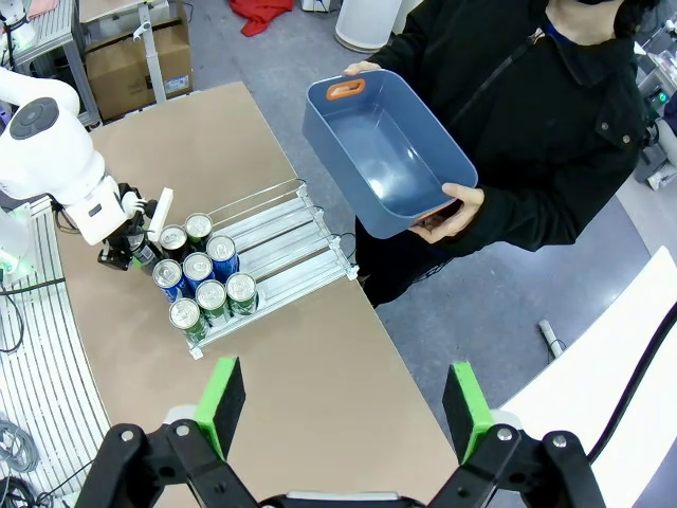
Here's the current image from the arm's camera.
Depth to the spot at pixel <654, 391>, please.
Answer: Estimated at 86.9 cm.
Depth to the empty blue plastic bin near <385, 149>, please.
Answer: Estimated at 69.3 cm.
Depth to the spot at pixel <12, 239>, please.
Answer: Estimated at 73.3 cm.
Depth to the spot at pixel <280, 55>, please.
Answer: Estimated at 227.2 cm.
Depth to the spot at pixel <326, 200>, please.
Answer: Estimated at 192.9 cm.
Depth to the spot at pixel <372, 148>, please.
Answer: Estimated at 69.1 cm.
